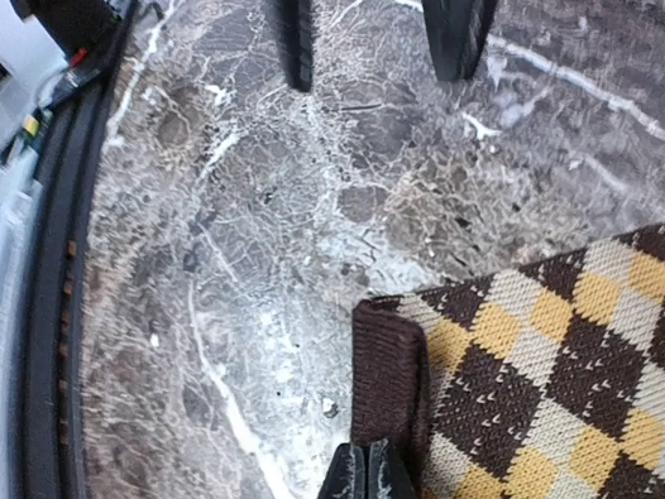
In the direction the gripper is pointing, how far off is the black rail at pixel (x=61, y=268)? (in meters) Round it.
0.09

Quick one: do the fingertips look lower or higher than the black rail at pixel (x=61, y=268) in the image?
lower

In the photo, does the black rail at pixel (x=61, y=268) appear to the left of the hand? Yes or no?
yes

